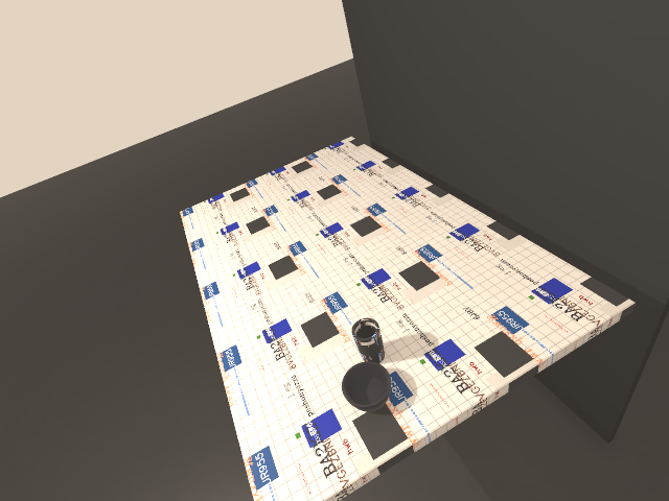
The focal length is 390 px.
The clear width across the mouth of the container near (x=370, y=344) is 4.0cm.
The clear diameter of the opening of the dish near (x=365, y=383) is 7.6cm.
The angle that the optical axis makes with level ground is 38 degrees.
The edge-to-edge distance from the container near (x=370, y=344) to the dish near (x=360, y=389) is 1.2cm.
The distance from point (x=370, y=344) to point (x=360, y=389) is 8.2cm.
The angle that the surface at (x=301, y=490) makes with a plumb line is 90 degrees.
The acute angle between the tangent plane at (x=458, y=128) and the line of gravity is 0 degrees.
